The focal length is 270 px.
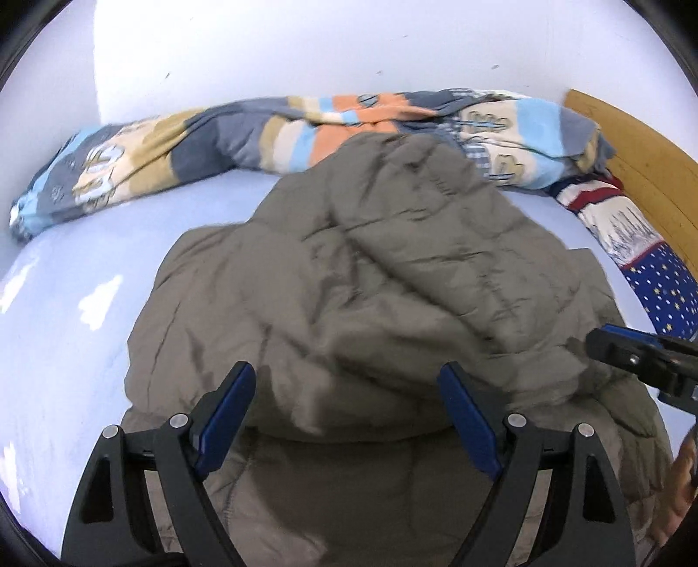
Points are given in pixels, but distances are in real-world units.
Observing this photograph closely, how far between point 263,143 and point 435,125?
352mm

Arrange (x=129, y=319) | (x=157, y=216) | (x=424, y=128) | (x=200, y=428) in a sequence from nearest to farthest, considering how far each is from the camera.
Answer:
1. (x=200, y=428)
2. (x=129, y=319)
3. (x=157, y=216)
4. (x=424, y=128)

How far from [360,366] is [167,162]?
1.621ft

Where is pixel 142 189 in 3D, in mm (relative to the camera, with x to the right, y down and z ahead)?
(-396, -199, 375)

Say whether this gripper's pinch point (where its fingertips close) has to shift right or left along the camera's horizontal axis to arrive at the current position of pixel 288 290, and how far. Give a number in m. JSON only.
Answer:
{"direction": "left", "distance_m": 0.031}

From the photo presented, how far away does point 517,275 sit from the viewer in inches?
5.33

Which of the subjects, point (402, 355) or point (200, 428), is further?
point (402, 355)

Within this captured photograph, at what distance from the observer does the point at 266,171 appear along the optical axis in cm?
44.0

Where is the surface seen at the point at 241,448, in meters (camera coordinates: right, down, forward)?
(-0.060, 0.088, 0.124)

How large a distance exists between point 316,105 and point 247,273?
0.47 metres

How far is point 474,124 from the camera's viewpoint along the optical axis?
46.5 centimetres

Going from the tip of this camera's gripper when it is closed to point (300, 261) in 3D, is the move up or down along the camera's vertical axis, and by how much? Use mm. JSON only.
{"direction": "up", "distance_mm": 52}

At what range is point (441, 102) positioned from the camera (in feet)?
1.56

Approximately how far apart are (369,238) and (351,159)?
67 mm

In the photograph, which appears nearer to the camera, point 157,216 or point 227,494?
point 227,494

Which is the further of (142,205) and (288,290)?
(142,205)

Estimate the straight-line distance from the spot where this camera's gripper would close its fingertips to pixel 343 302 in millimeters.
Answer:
30

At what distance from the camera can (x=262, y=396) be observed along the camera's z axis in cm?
12.2

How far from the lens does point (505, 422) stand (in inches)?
2.55

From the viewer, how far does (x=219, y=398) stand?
0.264ft

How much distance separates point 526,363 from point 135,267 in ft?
1.31

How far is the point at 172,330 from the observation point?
0.14 meters

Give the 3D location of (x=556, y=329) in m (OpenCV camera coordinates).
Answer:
(0.133, 0.024, 0.133)

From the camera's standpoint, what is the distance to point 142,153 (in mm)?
344

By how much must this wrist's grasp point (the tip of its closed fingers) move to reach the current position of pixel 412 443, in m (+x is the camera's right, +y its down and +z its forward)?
(0.037, 0.052, 0.002)

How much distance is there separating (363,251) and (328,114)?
41.9 centimetres

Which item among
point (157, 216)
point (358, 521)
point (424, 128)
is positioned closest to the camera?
point (358, 521)
